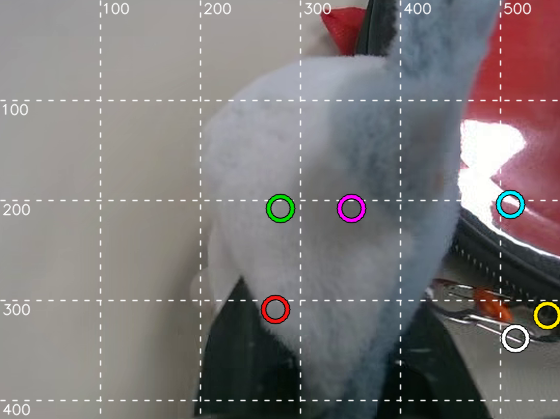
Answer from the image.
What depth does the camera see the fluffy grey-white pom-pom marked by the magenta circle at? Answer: 5.9 centimetres
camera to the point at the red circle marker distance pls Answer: 6.0 centimetres
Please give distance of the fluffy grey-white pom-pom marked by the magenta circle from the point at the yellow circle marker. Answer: 9.9 centimetres
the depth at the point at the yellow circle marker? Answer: 12.1 centimetres
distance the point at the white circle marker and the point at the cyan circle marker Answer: 4.3 centimetres
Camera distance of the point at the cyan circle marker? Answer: 13.5 centimetres
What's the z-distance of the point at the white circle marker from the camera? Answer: 12.6 centimetres
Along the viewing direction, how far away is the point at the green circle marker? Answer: 6.3 centimetres
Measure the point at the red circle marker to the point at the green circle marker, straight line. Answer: 1.5 centimetres
